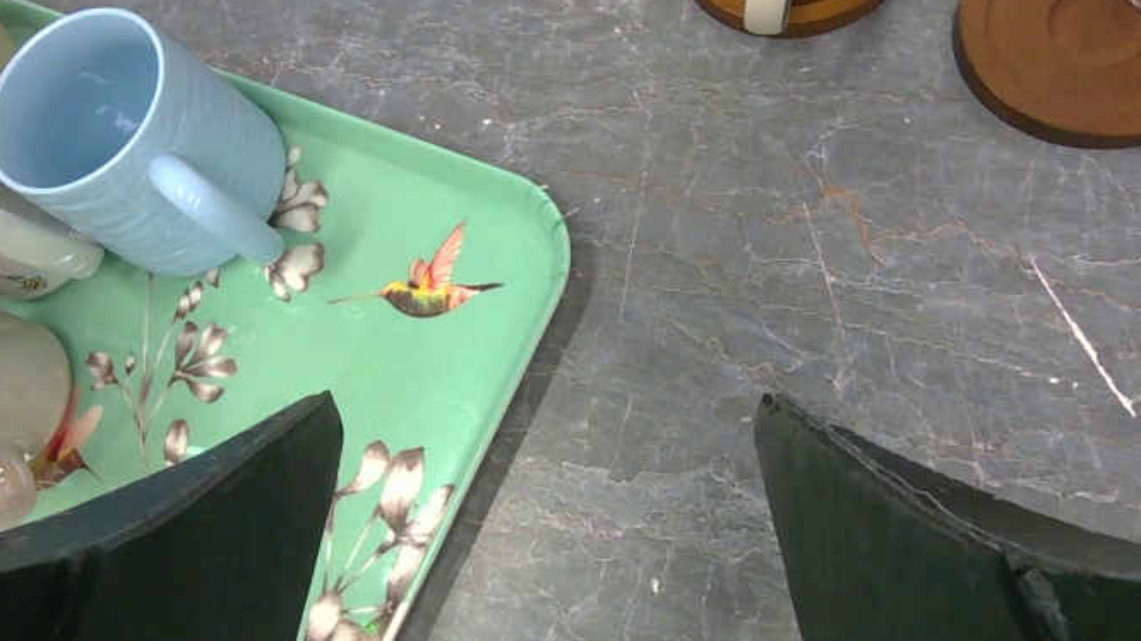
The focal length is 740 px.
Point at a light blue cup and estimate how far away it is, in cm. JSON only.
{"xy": [125, 167], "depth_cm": 29.7}
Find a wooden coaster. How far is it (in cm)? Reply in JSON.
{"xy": [1114, 12], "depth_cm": 30.4}
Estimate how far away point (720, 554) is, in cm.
28.8
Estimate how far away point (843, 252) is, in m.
0.31
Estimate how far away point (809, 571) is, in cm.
11.9
